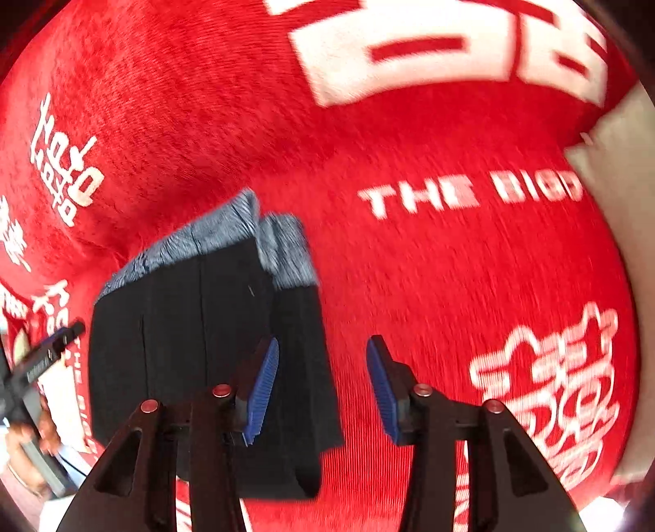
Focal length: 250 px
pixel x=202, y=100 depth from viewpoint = 5.1in.
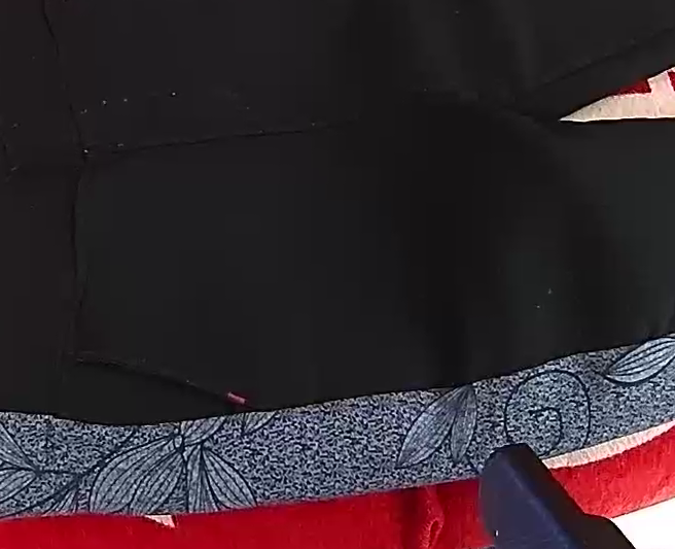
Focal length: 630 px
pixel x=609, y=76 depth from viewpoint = 12.4in.
